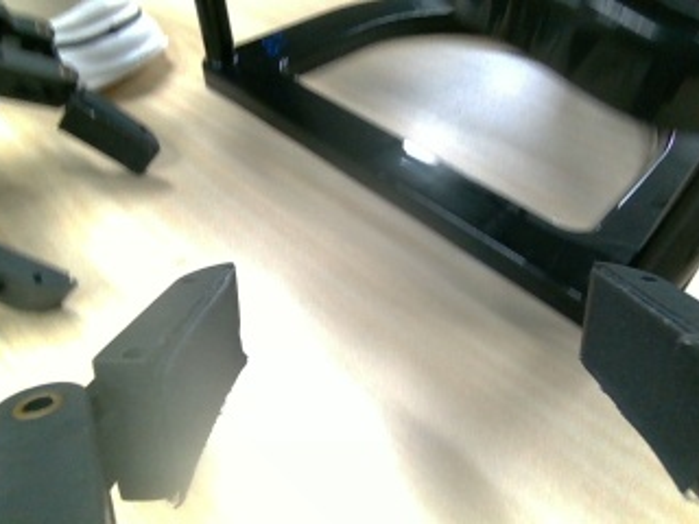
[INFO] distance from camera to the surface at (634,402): 80mm.
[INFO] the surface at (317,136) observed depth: 229mm.
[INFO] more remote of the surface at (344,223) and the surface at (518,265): The surface at (344,223).
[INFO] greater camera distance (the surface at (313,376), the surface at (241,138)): The surface at (241,138).
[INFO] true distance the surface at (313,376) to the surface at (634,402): 102mm.
